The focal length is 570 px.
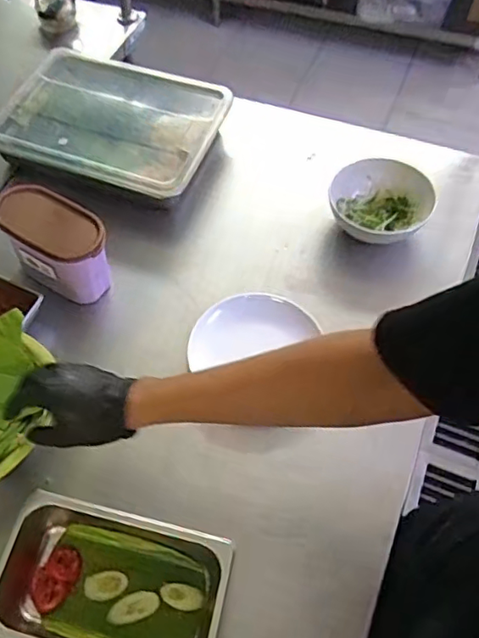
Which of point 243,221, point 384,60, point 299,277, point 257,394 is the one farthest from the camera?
point 384,60

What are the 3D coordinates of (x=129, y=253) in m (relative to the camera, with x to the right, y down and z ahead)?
(-0.194, -0.113, 0.972)

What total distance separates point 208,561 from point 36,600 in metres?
0.21

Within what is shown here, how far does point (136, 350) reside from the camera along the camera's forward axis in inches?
35.91

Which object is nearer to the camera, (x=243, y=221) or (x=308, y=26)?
(x=243, y=221)

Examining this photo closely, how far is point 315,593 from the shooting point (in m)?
0.67

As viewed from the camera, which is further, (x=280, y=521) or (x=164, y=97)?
(x=164, y=97)

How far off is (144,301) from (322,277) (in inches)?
11.08

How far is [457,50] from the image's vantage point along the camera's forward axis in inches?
92.99

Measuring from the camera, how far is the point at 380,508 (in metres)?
0.71

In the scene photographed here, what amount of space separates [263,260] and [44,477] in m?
0.47

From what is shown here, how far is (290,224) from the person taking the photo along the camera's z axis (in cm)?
100.9

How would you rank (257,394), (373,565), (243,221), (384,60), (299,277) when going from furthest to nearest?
(384,60)
(243,221)
(299,277)
(373,565)
(257,394)

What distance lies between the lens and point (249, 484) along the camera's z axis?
29.22 inches

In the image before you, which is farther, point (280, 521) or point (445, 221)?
point (445, 221)

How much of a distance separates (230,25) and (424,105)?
0.92 m

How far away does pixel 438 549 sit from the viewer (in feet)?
1.90

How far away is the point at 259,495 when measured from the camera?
73.7 cm

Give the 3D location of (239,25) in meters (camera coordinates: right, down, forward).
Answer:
(-0.012, -1.330, 2.647)

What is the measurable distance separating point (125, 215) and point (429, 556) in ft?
2.26

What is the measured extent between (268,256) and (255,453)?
342mm

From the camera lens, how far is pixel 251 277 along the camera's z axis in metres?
0.92

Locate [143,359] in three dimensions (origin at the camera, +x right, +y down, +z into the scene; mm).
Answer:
(-159, 67, 914)
